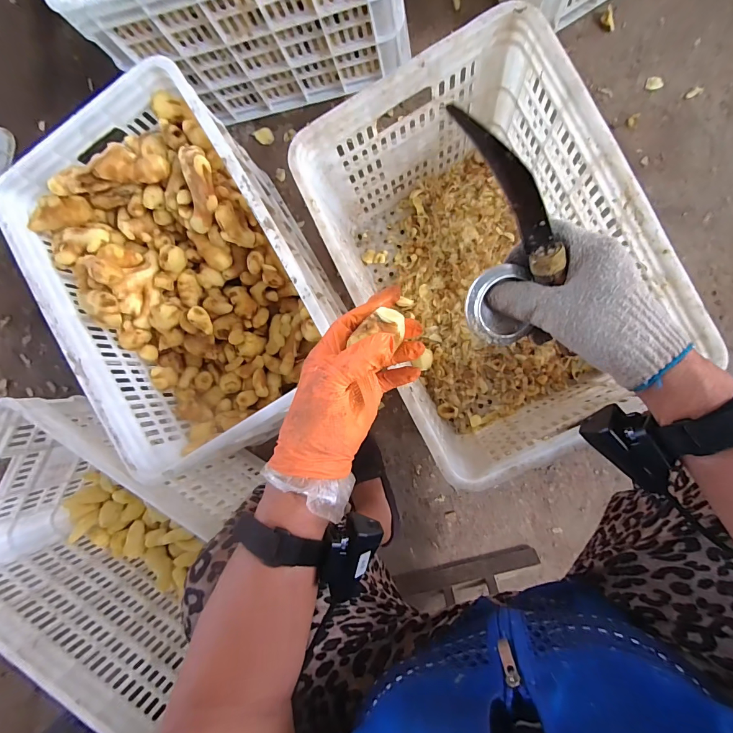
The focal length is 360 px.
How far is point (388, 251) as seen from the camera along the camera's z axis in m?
0.746

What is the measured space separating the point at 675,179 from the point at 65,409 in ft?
3.942

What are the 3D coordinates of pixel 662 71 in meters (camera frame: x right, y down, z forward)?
(0.554, -0.550, 0.663)

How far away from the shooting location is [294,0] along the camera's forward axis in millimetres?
601

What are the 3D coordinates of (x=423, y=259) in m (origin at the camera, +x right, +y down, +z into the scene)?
(0.115, -0.210, 0.712)

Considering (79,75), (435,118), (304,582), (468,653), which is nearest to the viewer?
(468,653)

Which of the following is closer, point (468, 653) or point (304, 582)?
point (468, 653)

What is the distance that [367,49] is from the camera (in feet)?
2.287

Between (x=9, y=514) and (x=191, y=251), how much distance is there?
2.016 feet

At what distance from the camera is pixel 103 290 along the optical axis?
0.613 meters

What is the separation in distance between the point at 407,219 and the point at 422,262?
0.098 metres

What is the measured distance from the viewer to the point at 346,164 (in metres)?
0.574

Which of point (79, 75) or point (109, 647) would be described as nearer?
point (109, 647)

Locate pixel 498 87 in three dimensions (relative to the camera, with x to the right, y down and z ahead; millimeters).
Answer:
(204, -427, 558)

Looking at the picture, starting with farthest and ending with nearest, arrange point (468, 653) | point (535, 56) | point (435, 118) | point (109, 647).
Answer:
point (109, 647), point (435, 118), point (535, 56), point (468, 653)

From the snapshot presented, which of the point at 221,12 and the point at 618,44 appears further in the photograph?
the point at 618,44

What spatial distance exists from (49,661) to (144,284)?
2.036 ft

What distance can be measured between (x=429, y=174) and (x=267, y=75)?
14.56 inches

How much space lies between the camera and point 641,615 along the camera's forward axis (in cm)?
32.6

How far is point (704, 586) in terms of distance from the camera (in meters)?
0.291

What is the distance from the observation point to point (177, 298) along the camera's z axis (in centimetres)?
66.4

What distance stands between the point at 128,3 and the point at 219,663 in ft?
2.800

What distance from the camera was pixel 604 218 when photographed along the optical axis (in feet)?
1.551
